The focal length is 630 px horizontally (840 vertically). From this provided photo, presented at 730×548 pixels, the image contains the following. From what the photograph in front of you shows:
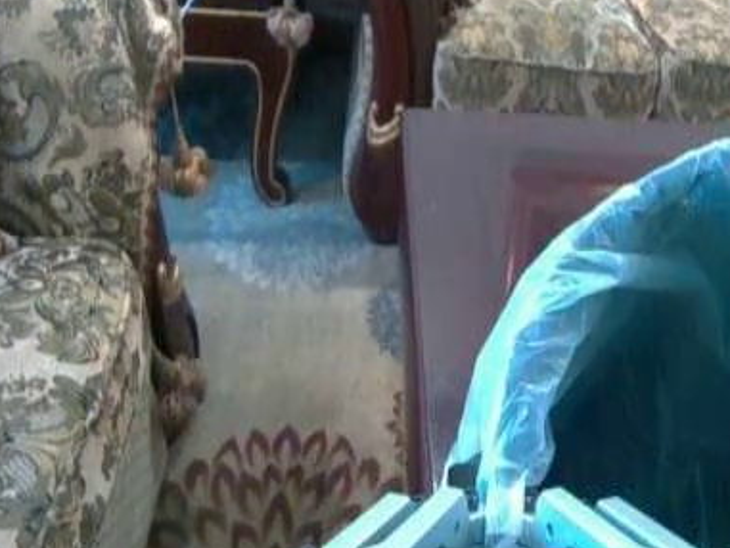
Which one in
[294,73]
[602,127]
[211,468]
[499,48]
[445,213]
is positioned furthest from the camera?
[294,73]

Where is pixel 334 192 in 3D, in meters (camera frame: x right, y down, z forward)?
(-0.071, -0.160, 1.636)

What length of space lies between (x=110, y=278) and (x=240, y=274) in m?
0.650

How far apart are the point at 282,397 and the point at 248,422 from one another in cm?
7.7

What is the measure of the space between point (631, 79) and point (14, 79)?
3.744ft

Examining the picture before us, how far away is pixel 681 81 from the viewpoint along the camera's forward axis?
131.6 centimetres

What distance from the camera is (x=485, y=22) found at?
1.362 m

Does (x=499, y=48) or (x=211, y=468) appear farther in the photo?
(x=499, y=48)

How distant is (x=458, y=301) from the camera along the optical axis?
718mm

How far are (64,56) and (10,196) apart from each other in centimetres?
15.8

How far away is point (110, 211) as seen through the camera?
910mm

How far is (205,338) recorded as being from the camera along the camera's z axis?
1.392m

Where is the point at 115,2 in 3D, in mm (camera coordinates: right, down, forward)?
(-326, -272, 886)

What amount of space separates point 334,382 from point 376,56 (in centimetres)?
53.5

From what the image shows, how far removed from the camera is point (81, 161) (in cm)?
88.9

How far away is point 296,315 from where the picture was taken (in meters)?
1.428

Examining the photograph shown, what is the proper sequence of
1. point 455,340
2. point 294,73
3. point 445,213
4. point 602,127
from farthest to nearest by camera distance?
1. point 294,73
2. point 602,127
3. point 445,213
4. point 455,340

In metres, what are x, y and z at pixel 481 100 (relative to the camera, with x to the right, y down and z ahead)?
(0.263, -0.291, 1.355)

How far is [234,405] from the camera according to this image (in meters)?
1.289

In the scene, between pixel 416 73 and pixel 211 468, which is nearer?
pixel 211 468

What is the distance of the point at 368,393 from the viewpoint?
130.2 centimetres

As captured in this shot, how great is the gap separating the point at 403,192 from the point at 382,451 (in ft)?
1.644

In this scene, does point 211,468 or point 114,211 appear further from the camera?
point 211,468
